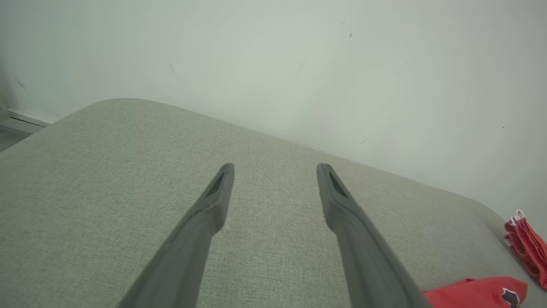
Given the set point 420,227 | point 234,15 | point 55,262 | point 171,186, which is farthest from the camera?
point 234,15

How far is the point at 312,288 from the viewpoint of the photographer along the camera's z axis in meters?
0.211

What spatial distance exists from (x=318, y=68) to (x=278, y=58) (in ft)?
0.335

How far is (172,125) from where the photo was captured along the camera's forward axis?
372 millimetres

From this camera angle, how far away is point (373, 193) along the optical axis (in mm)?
381

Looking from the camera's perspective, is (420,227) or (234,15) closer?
(420,227)

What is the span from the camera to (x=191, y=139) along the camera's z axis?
0.352 m

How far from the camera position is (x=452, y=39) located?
0.475 m

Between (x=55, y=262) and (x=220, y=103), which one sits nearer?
(x=55, y=262)

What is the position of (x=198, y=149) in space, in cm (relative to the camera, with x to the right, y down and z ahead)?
(-11.8, 0.4, 33.5)

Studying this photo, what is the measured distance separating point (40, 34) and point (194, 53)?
16.12 inches

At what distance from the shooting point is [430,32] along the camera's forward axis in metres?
0.470

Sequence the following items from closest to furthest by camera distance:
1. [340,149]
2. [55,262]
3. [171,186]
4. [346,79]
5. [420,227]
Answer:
[55,262] → [171,186] → [420,227] → [346,79] → [340,149]

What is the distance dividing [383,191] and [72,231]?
0.462 metres

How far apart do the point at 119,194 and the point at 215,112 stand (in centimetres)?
39.1

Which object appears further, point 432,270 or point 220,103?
point 220,103

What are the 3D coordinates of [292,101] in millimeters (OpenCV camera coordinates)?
(54, -123, 569)

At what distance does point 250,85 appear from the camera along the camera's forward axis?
0.549 meters

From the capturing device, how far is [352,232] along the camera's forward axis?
0.068 metres

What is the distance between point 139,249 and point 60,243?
6.8 centimetres

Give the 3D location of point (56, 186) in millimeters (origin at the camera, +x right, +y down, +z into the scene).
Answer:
(-238, 44, 222)

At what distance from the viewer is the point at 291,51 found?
0.503 meters
